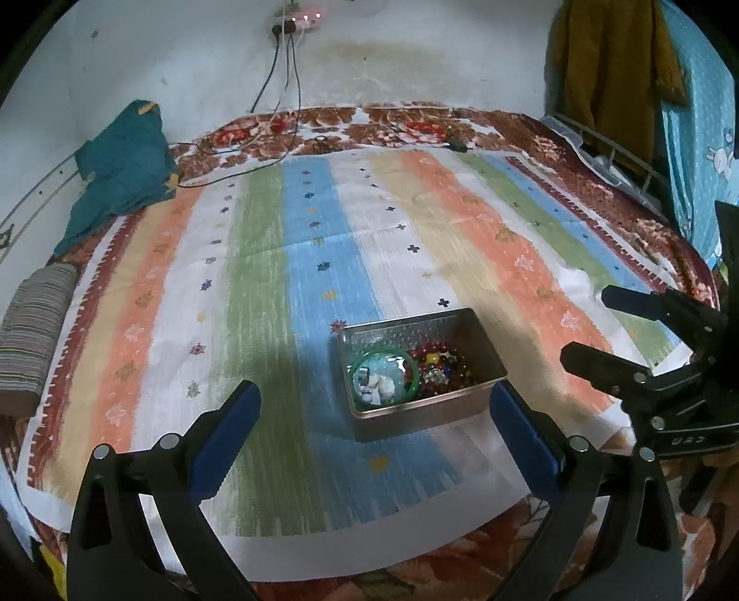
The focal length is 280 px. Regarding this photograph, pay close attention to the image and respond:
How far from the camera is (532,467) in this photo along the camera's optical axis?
2.68 inches

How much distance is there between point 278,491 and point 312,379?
4.99 inches

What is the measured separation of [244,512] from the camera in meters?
0.18

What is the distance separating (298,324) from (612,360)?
32.1cm

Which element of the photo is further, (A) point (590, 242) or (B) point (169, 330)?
(A) point (590, 242)

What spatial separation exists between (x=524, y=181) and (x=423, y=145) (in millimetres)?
334

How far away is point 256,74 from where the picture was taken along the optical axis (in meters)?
0.69

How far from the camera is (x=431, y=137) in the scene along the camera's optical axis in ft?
2.71

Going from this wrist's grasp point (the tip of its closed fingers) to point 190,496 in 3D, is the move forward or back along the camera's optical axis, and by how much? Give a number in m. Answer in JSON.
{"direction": "back", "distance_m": 0.081}

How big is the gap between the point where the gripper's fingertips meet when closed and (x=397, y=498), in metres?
0.14

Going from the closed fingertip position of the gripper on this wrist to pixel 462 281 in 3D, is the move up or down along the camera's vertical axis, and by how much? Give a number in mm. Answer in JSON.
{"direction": "up", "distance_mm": 70}

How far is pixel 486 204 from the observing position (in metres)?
0.56

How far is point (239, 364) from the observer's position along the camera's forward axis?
29.7 cm

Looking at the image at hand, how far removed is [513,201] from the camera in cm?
59.8

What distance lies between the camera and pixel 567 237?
515mm

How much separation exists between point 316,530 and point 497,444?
18.3 centimetres

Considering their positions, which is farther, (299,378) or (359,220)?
(359,220)

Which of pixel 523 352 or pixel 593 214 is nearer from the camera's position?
pixel 523 352

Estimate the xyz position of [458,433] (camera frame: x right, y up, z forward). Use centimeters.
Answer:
(8.2, -12.6, 25.0)

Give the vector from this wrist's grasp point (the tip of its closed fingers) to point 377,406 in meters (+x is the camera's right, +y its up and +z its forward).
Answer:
(0.003, -0.065, 0.138)

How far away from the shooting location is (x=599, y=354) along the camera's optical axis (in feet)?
0.34

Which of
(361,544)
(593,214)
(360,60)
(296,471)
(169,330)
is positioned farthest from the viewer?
(360,60)

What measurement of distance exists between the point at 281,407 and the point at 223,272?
0.817 feet

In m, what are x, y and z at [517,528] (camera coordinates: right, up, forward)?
(0.123, -0.193, 0.165)

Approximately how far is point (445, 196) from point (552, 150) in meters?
0.77

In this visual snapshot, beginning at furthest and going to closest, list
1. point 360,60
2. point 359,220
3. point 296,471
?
point 360,60, point 359,220, point 296,471

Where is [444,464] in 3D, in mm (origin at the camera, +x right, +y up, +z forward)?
(62, -141, 218)
